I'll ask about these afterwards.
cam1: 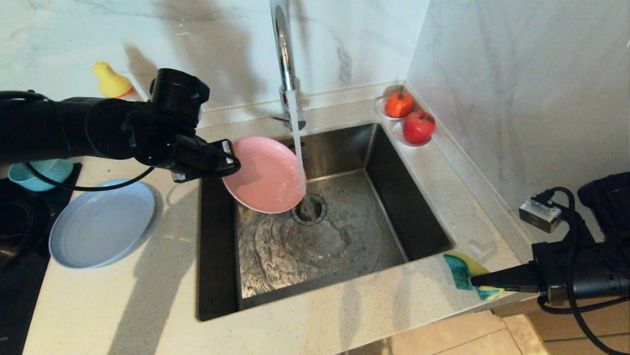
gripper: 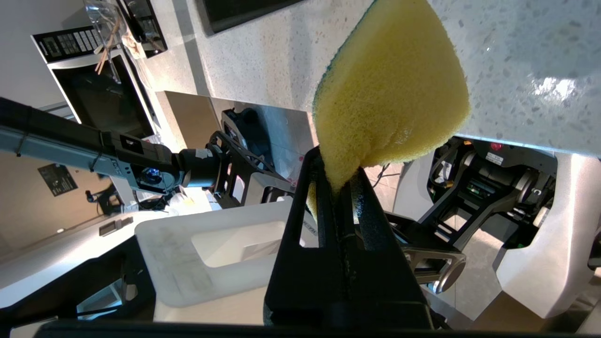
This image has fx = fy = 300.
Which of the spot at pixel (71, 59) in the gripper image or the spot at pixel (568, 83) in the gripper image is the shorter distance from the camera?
the spot at pixel (568, 83) in the gripper image
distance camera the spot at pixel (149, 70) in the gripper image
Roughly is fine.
109 cm
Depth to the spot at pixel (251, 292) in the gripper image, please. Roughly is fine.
32 cm
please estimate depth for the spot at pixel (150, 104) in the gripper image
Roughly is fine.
142 cm
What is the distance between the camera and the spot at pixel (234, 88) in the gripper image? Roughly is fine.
47 cm
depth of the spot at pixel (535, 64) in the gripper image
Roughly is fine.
14 cm
